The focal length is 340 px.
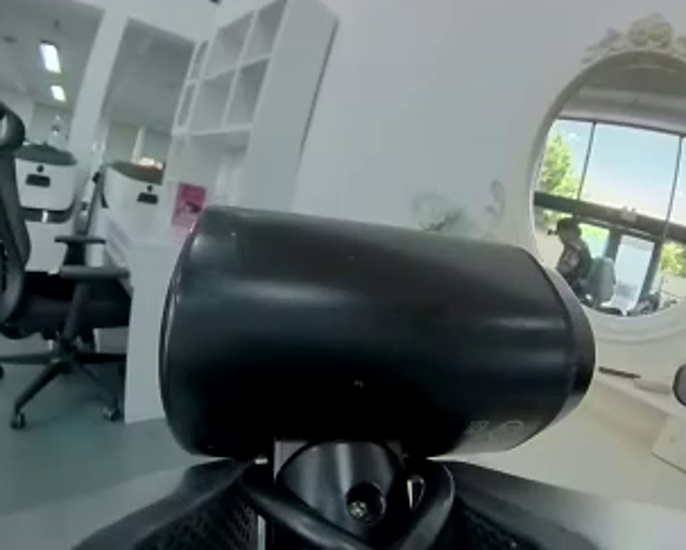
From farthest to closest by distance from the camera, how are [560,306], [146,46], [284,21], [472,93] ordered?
[146,46] → [284,21] → [472,93] → [560,306]

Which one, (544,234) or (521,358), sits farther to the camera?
(544,234)

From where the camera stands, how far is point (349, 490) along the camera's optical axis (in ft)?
0.274

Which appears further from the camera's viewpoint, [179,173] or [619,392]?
[179,173]

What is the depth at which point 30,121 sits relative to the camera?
2.898 meters

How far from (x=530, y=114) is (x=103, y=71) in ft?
11.019

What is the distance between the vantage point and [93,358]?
4.401ft

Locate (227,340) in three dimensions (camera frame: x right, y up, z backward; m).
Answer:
(-0.028, -0.016, -0.080)

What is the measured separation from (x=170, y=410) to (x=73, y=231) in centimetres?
291.0

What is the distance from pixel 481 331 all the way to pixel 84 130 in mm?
3519

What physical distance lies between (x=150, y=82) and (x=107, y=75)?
570 mm

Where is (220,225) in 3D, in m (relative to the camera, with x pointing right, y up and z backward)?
(-0.035, 0.014, -0.094)

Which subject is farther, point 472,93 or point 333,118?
point 333,118

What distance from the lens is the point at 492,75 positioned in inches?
33.58

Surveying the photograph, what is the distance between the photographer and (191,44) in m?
2.823

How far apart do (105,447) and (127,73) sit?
3438 millimetres

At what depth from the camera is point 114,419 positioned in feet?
3.925

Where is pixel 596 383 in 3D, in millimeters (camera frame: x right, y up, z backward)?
(500, -207, -567)

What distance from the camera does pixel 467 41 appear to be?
92.0cm

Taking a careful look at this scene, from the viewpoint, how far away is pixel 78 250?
1399mm

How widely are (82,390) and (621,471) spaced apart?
6.355 feet

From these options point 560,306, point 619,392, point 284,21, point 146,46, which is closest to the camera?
point 560,306

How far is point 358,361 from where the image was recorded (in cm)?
8.7
